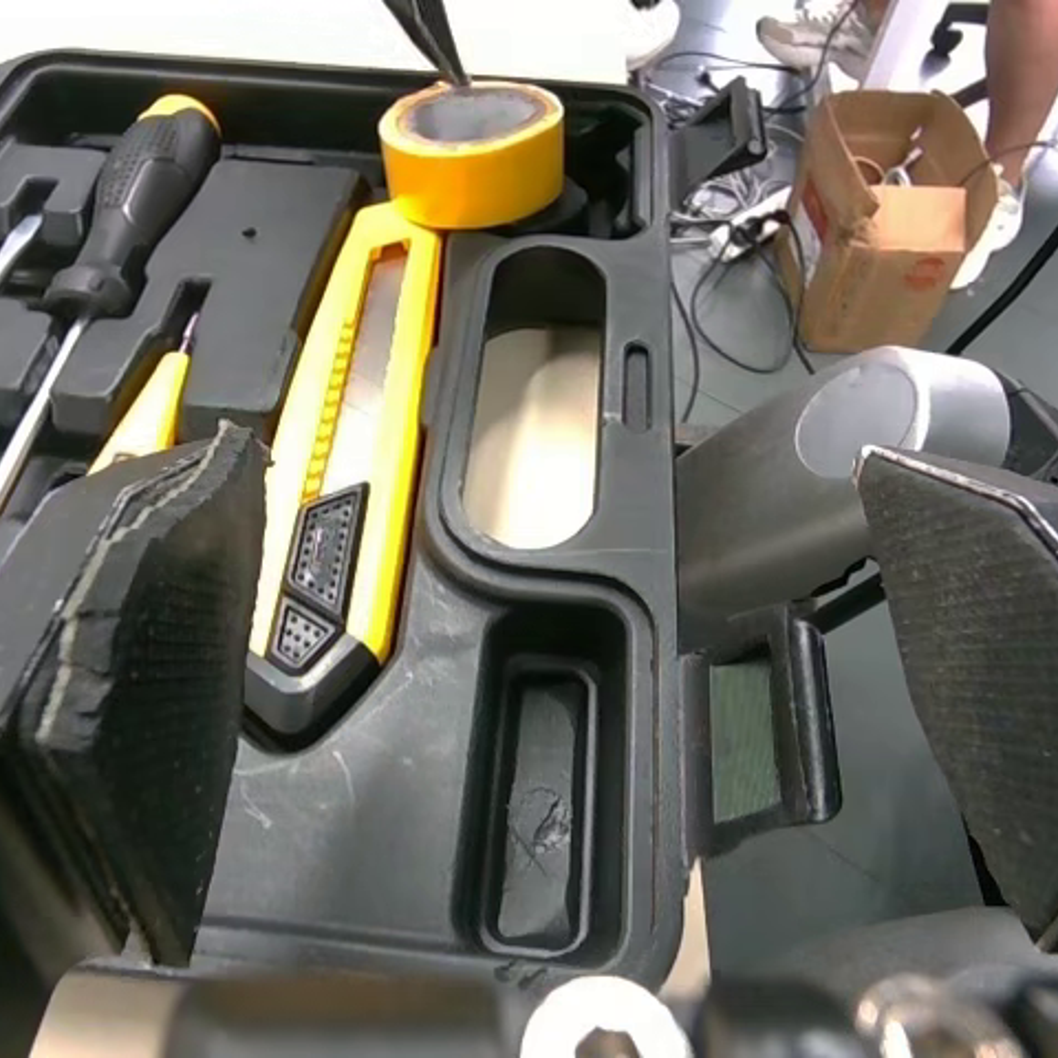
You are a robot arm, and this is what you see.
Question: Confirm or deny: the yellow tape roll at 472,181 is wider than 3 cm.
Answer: yes

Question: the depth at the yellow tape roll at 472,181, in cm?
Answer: 21.1 cm

